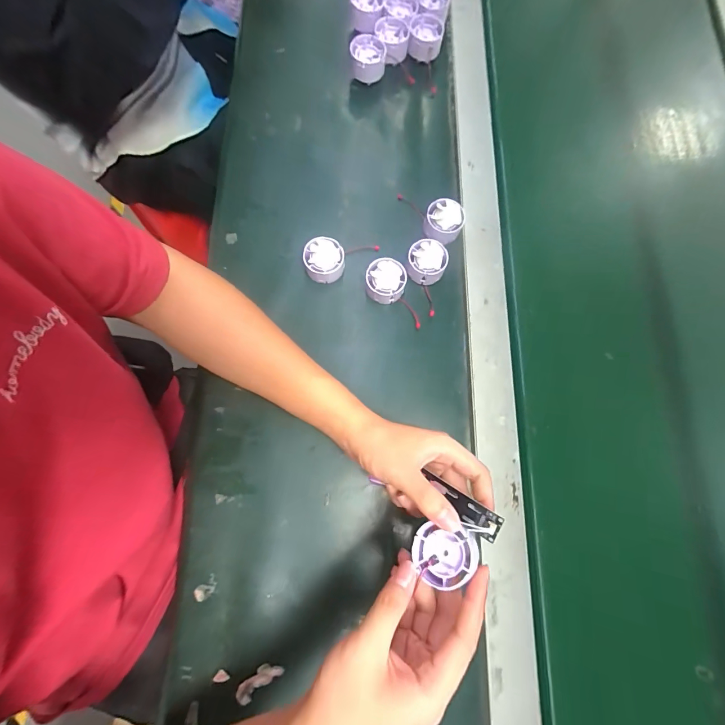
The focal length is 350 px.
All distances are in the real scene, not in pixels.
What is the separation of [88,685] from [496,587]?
1.473ft

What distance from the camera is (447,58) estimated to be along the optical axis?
490 millimetres

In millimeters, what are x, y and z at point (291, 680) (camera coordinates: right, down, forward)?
(-65, 299, 340)

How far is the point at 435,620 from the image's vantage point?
0.895ft

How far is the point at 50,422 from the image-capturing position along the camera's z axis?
28.2 centimetres

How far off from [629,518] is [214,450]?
19.27 inches

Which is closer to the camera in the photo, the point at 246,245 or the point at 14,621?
the point at 14,621

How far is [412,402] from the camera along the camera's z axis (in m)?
0.41

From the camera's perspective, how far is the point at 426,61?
0.48 m

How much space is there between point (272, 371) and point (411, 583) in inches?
8.23

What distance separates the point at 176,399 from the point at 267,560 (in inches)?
9.73

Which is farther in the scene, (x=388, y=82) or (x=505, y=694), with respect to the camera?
(x=388, y=82)

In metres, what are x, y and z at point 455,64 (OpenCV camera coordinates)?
(0.137, -0.433, 0.507)

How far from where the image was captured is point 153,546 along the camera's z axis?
1.294 ft

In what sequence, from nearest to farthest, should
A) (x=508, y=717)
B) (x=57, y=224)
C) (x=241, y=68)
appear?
(x=57, y=224) → (x=508, y=717) → (x=241, y=68)

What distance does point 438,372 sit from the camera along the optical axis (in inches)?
16.07

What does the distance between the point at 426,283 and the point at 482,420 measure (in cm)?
17.2

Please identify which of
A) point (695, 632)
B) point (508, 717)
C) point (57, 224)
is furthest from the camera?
point (695, 632)

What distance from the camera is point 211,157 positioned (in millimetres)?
582

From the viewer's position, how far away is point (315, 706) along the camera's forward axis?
0.759ft

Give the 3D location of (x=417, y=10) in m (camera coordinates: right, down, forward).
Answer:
(0.076, -0.469, 0.466)

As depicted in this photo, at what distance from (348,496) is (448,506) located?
0.14 m

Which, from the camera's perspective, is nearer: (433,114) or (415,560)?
(415,560)
